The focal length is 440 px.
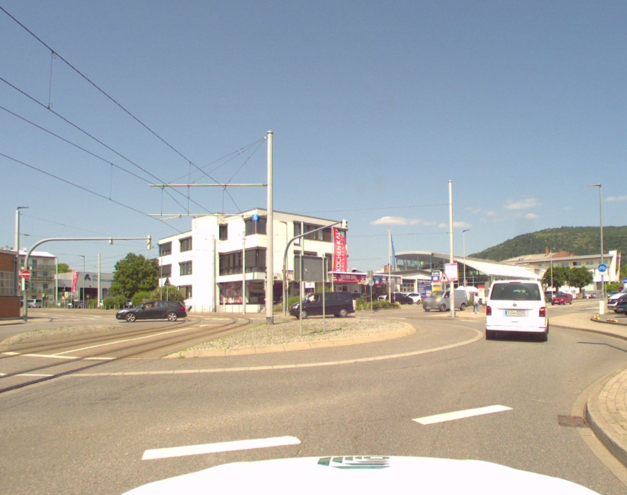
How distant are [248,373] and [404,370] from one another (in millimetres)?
3102

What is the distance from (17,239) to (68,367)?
37382 millimetres

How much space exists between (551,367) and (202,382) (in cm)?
680

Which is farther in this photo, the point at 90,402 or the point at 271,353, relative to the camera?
the point at 271,353

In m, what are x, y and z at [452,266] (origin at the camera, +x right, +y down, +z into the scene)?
(9.71, 1.30, 29.99)

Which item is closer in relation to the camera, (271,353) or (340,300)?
(271,353)

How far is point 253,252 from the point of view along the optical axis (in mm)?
49934

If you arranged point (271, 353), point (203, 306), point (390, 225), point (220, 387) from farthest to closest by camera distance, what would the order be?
point (203, 306), point (390, 225), point (271, 353), point (220, 387)

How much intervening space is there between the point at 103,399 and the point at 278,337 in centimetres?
796

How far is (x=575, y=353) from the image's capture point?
1022cm

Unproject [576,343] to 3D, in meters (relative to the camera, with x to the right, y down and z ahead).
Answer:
(7.89, 2.82, 12.42)

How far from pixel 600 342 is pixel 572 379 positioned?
22.8 ft

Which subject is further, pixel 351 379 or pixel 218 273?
pixel 218 273

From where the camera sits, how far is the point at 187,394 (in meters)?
6.80

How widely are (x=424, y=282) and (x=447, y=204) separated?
131 ft

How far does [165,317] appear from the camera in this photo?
31.5 meters

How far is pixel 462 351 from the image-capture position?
11.0 meters

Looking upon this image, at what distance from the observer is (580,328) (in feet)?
57.9

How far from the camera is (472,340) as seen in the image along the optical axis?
43.7ft

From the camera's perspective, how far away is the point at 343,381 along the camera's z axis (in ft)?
24.8

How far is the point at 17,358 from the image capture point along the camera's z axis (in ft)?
38.9

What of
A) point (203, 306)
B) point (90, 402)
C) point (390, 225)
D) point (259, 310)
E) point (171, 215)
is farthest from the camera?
point (203, 306)

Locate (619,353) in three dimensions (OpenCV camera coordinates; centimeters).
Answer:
(755, 257, 1011)
